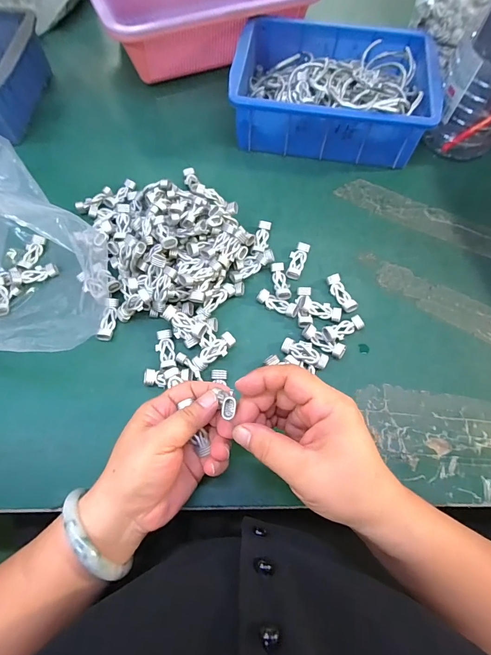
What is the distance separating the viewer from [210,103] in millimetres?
496

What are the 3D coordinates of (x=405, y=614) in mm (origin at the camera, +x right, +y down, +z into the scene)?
(89, 159, 193)

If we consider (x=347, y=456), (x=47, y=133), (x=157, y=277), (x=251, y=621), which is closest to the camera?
(x=251, y=621)

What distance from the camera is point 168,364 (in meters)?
0.33

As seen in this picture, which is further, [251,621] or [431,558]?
[431,558]

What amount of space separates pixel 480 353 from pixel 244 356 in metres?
0.24

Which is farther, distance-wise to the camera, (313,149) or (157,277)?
(313,149)

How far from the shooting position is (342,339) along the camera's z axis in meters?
0.35

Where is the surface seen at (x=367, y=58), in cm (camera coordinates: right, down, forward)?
(16.6, -36.5, 47.3)

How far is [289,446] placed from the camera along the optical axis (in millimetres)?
219

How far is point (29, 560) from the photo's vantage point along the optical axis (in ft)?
0.75

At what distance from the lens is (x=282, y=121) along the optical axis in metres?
0.41

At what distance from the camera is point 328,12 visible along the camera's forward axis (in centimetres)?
63.9

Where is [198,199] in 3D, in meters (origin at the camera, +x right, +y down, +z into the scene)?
(-0.050, -0.136, 0.372)

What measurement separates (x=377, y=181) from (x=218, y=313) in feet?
0.88

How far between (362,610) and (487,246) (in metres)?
0.40

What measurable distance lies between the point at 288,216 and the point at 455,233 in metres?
0.20

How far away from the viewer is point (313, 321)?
0.36 metres

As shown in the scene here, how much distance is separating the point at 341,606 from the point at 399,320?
263 millimetres

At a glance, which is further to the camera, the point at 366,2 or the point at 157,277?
the point at 366,2

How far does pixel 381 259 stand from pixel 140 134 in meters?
0.37

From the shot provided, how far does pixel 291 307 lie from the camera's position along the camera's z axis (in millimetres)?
361

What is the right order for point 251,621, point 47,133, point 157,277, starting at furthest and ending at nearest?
point 47,133 → point 157,277 → point 251,621
